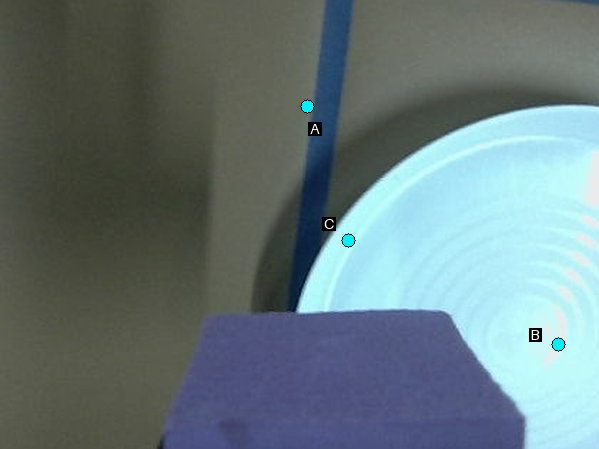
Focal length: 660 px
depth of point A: 0.24 m.
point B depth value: 0.27 m.
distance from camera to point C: 0.24 m.
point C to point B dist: 0.10 m.
